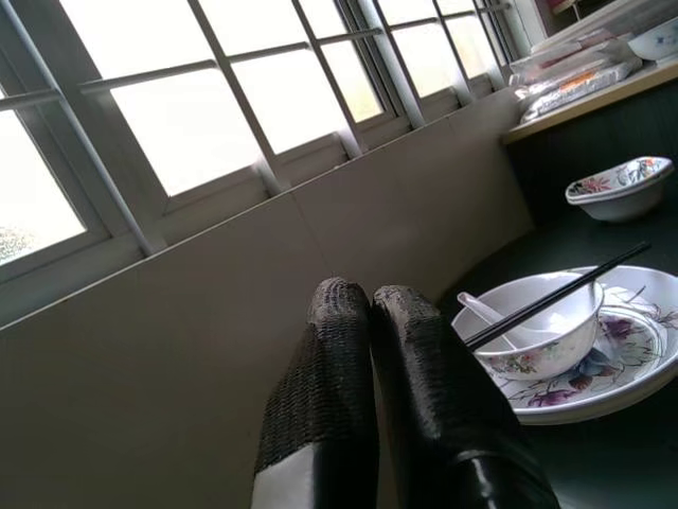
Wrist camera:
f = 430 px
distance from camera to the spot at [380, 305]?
9 cm

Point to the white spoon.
[481, 313]

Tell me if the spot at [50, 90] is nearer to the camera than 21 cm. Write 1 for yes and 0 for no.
0

